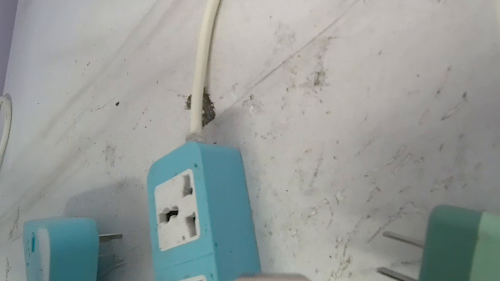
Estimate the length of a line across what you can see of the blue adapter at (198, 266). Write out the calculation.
Physical span ≈ 5.7 cm
Edge pixels: (153, 270), (259, 262)
Span in pixels = √((259 − 153)² + (270 − 262)²) = 106 px
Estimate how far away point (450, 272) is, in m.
0.10
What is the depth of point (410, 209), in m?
0.13
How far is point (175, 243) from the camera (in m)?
0.17
